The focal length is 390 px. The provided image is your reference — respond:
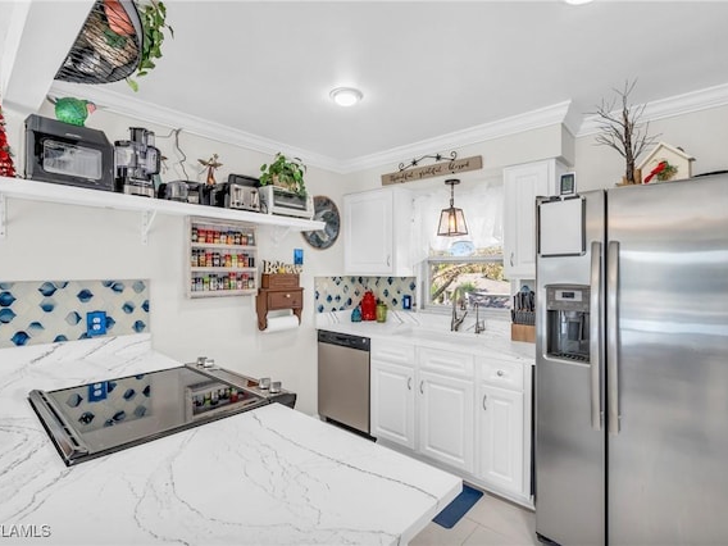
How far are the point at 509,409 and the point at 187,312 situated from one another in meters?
2.10

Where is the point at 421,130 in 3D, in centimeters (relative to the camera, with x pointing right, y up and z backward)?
(41, 102, -277)

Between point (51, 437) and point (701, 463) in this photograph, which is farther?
point (701, 463)

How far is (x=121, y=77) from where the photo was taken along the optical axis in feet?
3.20

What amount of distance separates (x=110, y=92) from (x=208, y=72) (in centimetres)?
66

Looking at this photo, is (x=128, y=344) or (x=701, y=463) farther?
(x=128, y=344)

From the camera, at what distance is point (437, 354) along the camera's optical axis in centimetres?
259

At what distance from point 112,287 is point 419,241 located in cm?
227

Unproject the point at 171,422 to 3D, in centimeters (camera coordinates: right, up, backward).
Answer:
(-60, -46, -123)

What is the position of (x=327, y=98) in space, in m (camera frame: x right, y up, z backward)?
(-0.21, 1.02, -2.28)

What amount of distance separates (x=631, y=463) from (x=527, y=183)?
1652 mm

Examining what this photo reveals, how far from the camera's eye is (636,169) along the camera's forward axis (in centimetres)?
199

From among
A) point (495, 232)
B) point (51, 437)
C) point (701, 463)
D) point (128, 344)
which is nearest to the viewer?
point (51, 437)

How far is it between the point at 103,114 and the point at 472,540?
3080 millimetres

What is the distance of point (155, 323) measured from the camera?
2437 millimetres

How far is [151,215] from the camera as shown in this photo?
7.67ft

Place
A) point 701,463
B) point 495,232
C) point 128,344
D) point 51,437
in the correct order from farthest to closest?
point 495,232 → point 128,344 → point 701,463 → point 51,437

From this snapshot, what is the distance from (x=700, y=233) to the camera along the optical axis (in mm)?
1515

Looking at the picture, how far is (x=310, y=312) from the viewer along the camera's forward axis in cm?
339

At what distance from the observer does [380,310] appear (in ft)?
11.7

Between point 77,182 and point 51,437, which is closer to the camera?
point 51,437

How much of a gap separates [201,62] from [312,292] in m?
1.93

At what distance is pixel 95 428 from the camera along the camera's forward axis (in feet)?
3.86
